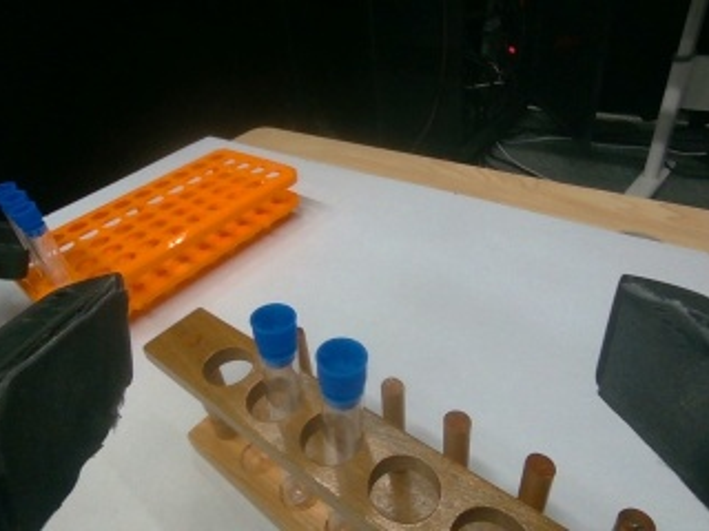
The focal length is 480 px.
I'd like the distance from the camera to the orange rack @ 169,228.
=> roughly 39.9 cm
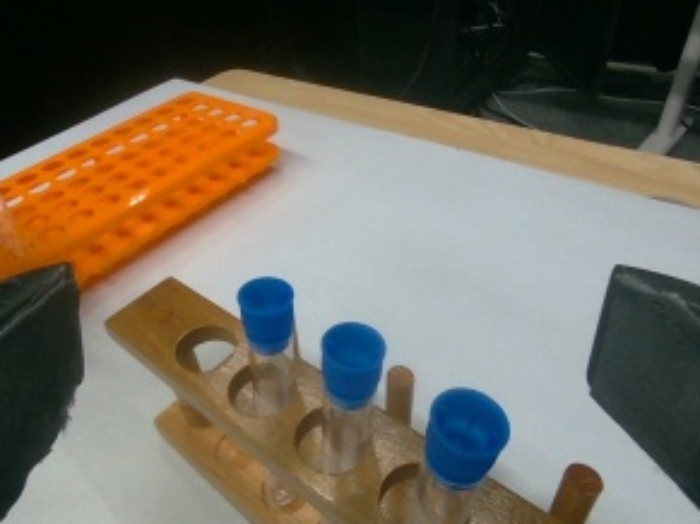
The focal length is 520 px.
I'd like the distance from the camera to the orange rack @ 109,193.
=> roughly 37.0 cm
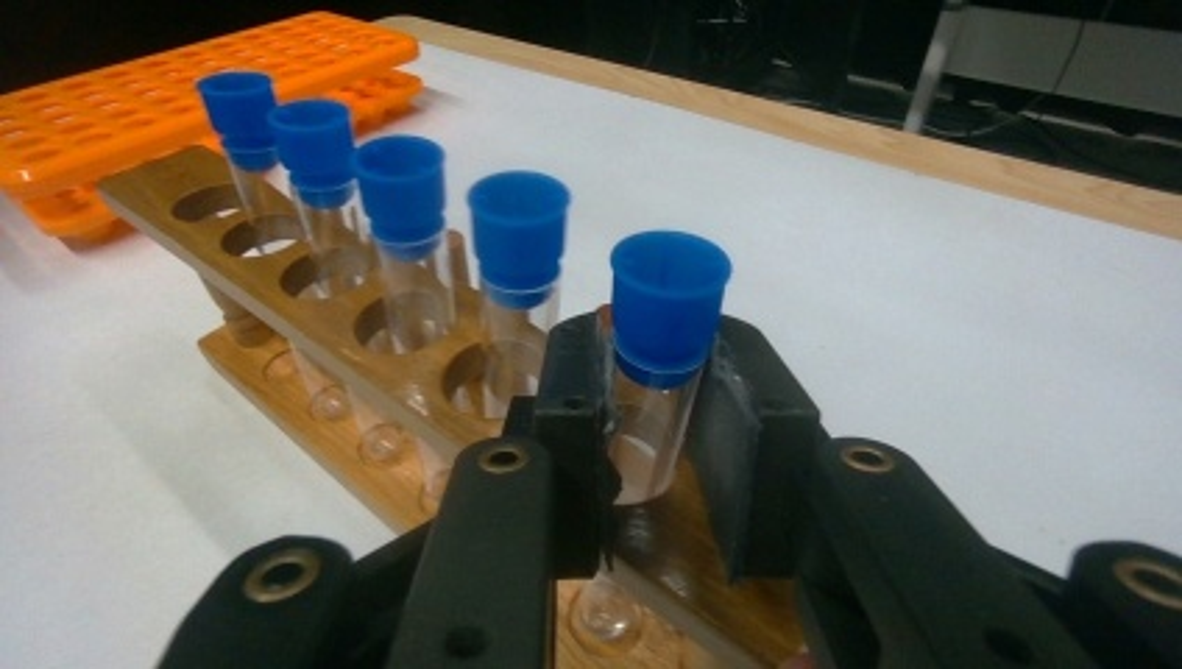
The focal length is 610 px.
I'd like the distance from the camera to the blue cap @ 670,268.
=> roughly 7.7 cm
